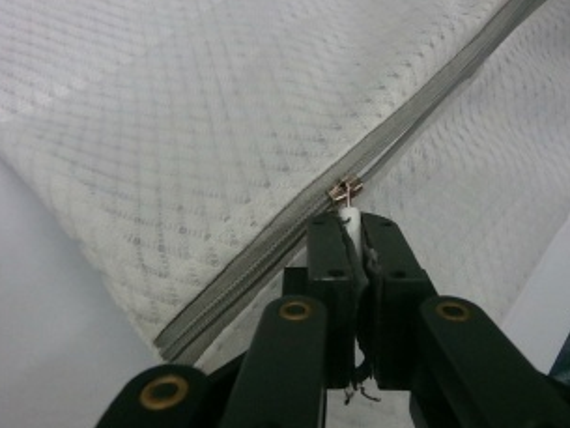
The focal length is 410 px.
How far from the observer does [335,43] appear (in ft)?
0.627

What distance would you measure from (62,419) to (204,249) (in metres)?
0.059

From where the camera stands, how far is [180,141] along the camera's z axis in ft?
0.526

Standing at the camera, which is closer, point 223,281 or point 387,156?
point 223,281

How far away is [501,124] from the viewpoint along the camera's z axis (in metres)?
0.185

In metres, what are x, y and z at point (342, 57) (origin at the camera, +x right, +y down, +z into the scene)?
(0.027, -0.072, 0.186)

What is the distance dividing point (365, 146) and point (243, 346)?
0.087m

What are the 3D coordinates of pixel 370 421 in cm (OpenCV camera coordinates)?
(2.4, 5.7, 11.0)

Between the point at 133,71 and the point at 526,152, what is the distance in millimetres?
177

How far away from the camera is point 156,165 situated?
15.4cm

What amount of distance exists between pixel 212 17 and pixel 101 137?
0.081 meters

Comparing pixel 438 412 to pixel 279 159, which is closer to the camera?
pixel 438 412

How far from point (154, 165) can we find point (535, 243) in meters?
0.154

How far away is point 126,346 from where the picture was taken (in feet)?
0.374

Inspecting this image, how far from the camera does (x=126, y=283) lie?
11.0 centimetres

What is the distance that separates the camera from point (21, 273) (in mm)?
129

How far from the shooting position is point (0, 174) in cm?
14.3

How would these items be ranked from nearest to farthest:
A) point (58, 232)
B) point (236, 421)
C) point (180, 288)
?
point (236, 421) → point (180, 288) → point (58, 232)

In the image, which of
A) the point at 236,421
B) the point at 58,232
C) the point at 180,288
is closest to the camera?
the point at 236,421

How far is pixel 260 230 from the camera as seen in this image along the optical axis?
12.3 cm

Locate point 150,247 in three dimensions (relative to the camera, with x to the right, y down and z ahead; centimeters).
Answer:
(-3.8, 0.9, 11.7)

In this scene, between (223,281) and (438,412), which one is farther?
(223,281)

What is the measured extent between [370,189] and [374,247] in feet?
0.255
